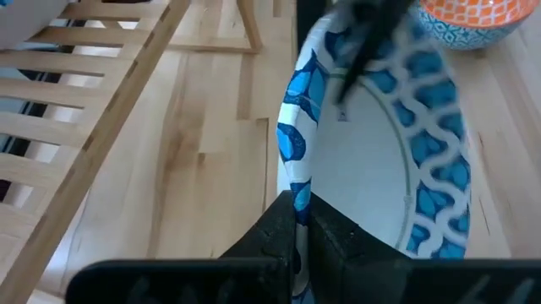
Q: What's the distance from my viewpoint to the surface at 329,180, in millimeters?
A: About 138 millimeters.
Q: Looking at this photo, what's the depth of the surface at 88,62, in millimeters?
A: About 188 millimeters.
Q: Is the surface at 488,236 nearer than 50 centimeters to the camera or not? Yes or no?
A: Yes.
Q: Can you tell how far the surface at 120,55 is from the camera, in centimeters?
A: About 18.6 centimeters.
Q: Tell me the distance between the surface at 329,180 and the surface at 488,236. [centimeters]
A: About 20.7 centimeters.
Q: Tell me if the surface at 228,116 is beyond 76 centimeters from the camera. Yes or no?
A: No.
